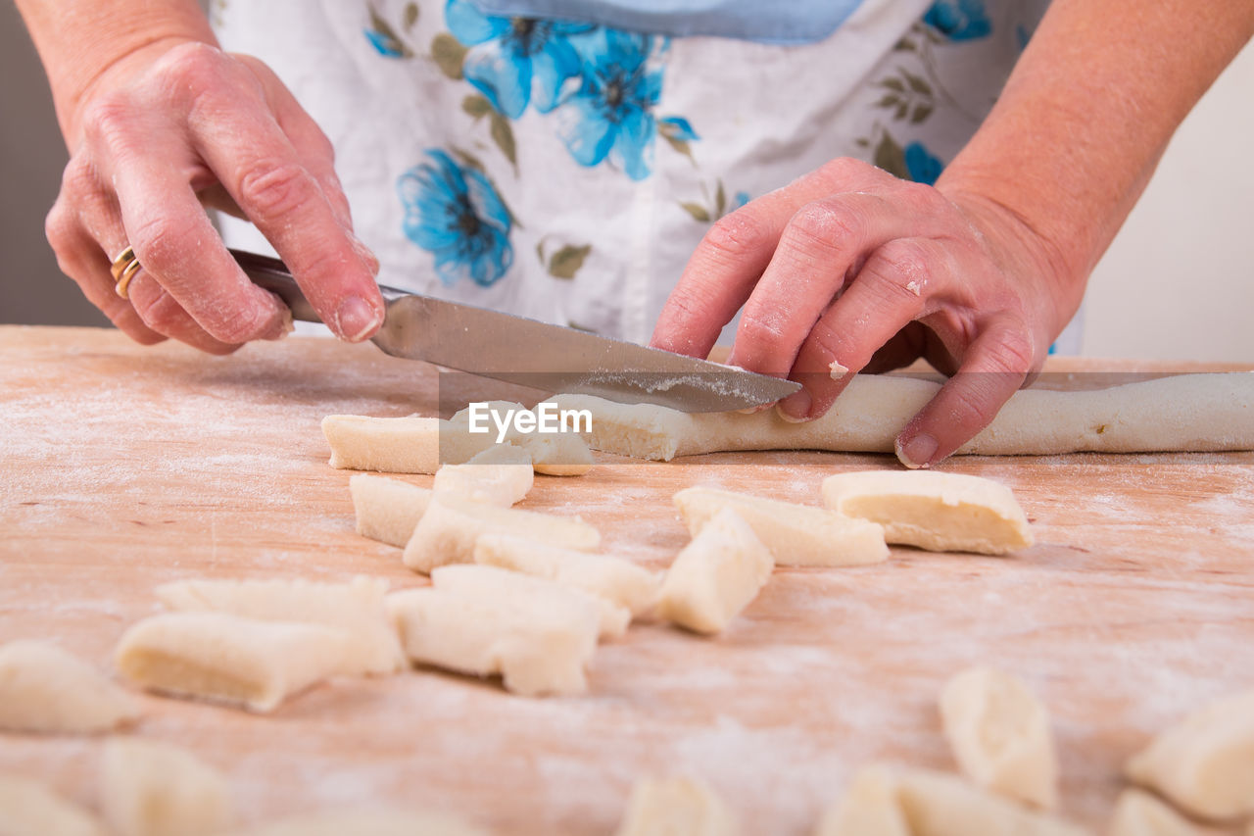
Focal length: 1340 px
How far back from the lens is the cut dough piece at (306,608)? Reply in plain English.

From the lens, the cut dough piece at (306,608) is about 30.2 cm away.

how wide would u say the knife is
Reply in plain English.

The width across the knife works out to 2.1 cm.

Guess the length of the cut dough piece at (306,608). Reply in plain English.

Along its longest axis, the cut dough piece at (306,608) measures 5.4 cm.

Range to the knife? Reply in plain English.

The knife has a depth from the camera of 45.4 cm.

